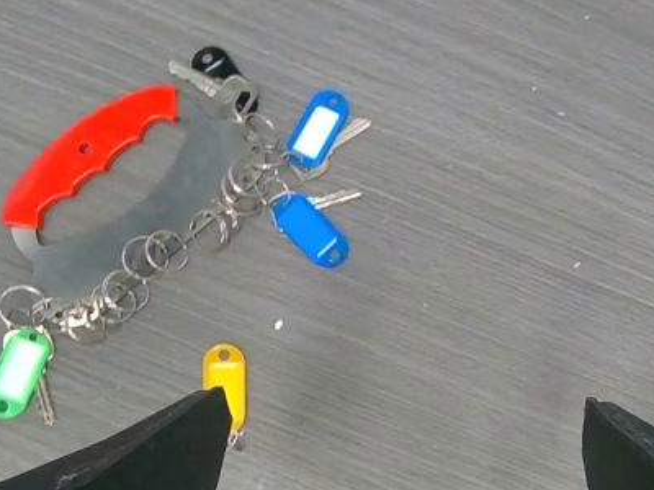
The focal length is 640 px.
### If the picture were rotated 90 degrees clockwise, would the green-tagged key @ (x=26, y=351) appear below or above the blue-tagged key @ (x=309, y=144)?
above

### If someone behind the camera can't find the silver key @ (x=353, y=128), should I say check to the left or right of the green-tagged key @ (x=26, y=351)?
right

